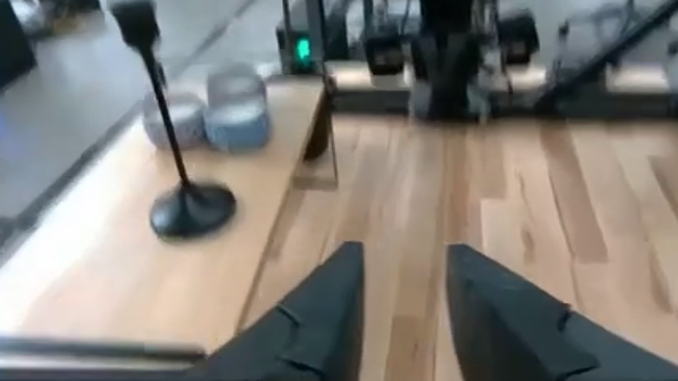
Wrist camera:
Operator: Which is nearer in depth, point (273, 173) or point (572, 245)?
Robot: point (273, 173)
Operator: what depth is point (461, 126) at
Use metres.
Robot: 0.762 meters
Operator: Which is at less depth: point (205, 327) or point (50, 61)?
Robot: point (205, 327)
